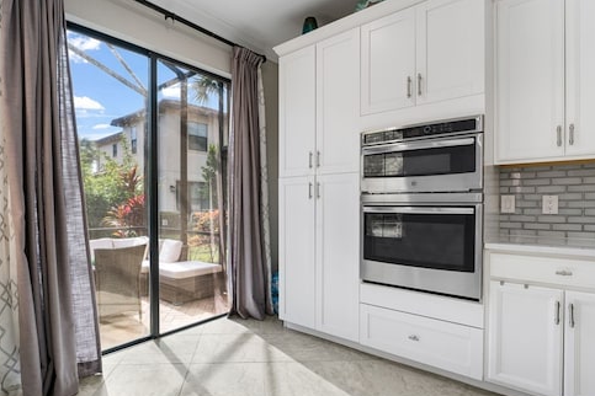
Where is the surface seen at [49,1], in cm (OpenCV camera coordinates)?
(-145, -115, 192)

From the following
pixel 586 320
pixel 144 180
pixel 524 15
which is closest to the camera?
pixel 586 320

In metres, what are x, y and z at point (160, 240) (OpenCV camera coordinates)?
(-1.14, 0.35, 2.75)

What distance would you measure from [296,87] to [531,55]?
1580mm

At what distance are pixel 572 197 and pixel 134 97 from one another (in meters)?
3.10

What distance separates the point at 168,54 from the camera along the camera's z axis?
2.78 metres

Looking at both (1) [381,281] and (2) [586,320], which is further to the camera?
(1) [381,281]

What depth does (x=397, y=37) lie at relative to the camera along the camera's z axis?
2.35 m

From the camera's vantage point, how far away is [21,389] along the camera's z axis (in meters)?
1.77

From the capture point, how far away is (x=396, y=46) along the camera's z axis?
2356mm

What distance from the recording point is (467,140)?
6.84 ft

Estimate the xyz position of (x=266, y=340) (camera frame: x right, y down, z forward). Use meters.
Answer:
(-0.26, 1.15, 2.76)

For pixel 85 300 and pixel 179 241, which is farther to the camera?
pixel 179 241

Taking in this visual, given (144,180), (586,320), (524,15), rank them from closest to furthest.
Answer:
(586,320) < (524,15) < (144,180)

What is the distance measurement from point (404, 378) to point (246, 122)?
245cm

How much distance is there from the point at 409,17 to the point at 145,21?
193cm

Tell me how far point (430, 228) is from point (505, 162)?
1.97 ft

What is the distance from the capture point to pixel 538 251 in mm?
1910

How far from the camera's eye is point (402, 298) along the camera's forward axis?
2.33 metres

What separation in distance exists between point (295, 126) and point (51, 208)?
185cm

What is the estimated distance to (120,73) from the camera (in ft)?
8.28

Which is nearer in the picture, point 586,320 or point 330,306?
point 586,320

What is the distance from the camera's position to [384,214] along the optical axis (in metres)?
2.40
